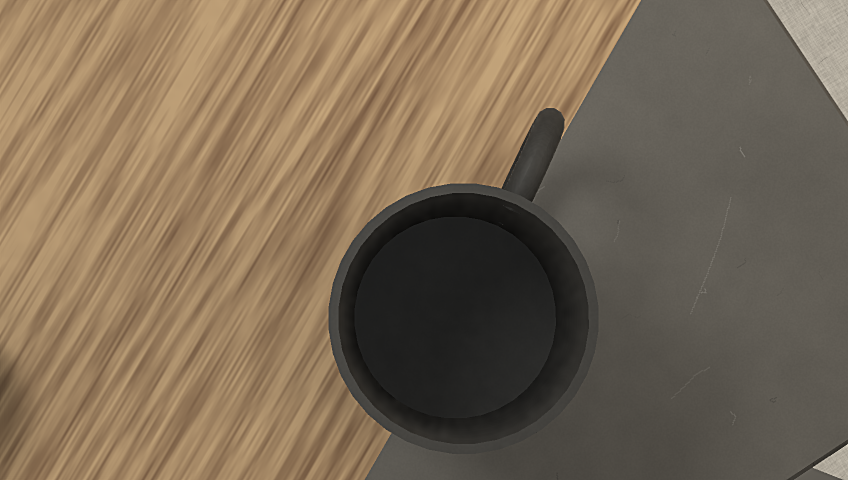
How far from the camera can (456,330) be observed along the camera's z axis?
524mm

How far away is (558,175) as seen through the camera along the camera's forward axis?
1.742ft

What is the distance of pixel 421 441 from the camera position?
0.419 meters

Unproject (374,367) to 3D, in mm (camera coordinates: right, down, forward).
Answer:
(-19, 48, 523)

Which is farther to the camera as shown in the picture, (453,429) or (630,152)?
(630,152)

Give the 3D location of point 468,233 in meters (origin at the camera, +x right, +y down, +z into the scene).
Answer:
(0.017, -0.002, 0.525)

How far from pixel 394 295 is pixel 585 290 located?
0.390ft

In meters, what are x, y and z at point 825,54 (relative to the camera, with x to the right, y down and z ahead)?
(0.425, -0.196, 1.463)

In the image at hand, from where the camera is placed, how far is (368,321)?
0.524 meters

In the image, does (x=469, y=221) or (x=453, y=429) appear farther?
(x=469, y=221)

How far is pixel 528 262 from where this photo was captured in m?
0.525

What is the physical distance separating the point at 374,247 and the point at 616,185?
0.105 m

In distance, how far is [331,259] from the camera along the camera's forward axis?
52.9cm

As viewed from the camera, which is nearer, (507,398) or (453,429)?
(453,429)

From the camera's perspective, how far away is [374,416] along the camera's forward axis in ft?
1.376

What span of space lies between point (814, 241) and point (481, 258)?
0.420 feet

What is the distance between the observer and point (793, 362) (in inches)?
20.77

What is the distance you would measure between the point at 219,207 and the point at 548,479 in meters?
0.163

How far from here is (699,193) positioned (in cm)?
53.1

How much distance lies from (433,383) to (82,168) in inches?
6.21

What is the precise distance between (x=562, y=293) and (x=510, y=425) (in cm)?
6.4
